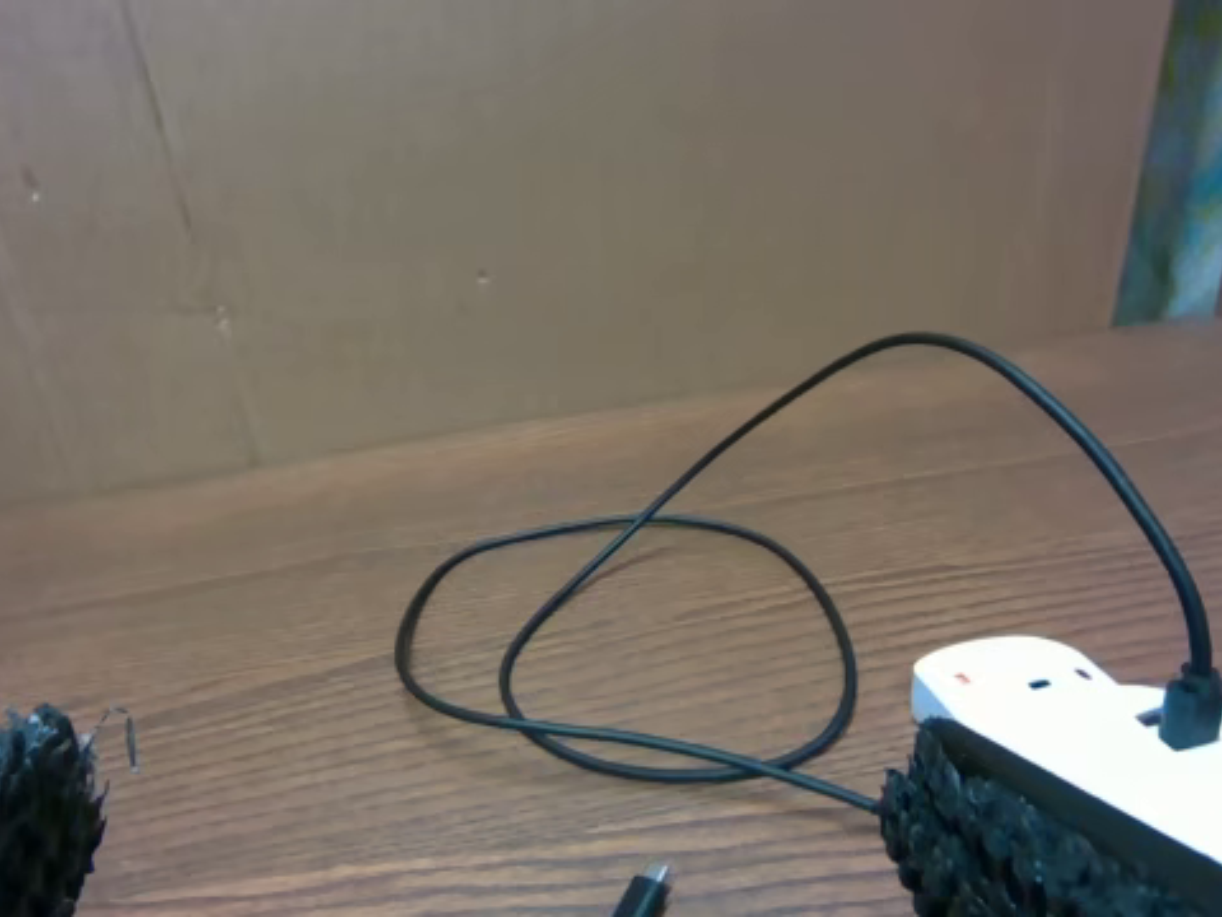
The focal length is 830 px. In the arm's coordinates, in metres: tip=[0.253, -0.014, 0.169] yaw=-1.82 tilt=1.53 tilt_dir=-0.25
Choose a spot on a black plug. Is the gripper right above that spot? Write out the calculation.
Black plug: at (1197, 691)
Spot straight below the gripper: below the picture
Offset right in the picture ~ 0.119 m
Offset up in the picture ~ 0.045 m
Picture right, in the arm's axes = (cos(yaw), sin(yaw)) = (cos(-1.82), sin(-1.82)) = (-0.247, -0.969)
Picture up, in the arm's axes = (-sin(yaw), cos(yaw)) = (0.969, -0.247)
Move = offset right * picture right + offset up * picture up = 0.119 * (-0.247, -0.969) + 0.045 * (0.969, -0.247) = (0.014, -0.126) m
Target = tip + move = (0.253, -0.014) + (0.014, -0.126) = (0.267, -0.140) m
Length of the move = sqrt(0.014**2 + (-0.126)**2) = 0.127 m
Lined up (within 0.02 m)? 0.127 >= 0.02, so no
